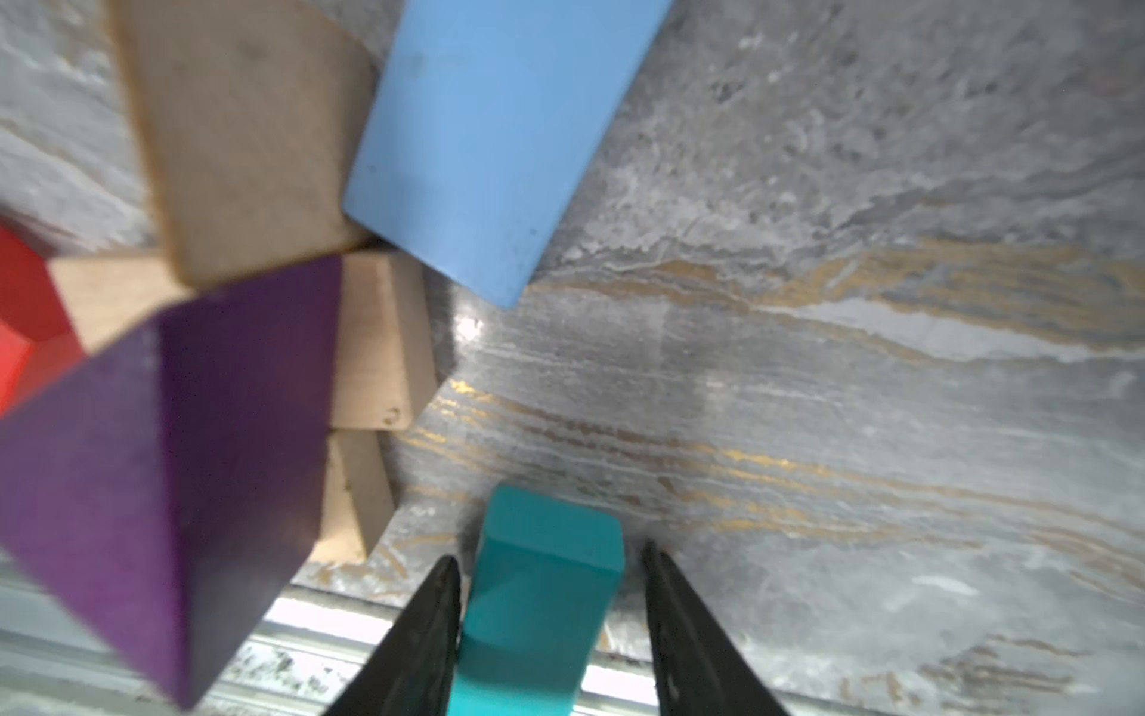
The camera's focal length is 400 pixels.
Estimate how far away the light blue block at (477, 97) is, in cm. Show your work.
Real span ~ 3.0 cm
Edges: (391, 53), (591, 156)
Apparent span = sqrt((591 - 391)**2 + (156 - 53)**2) = 225 px
Distance from the camera = focal length * real span / apparent span = 400 * 3.0 / 225 = 5.3 cm
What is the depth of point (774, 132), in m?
0.06
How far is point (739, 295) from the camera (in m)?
0.07
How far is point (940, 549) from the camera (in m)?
0.09
